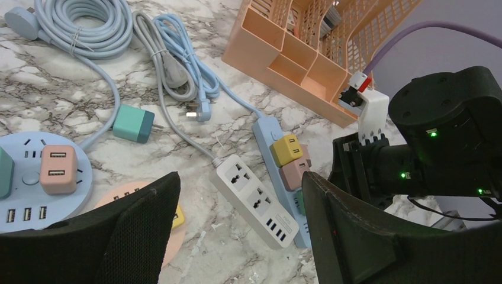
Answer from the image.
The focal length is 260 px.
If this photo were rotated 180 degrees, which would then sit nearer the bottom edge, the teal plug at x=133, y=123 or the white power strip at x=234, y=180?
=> the teal plug
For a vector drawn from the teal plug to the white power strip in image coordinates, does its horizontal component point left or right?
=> right
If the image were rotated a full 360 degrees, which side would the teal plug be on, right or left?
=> left
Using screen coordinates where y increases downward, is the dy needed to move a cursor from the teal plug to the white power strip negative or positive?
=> positive
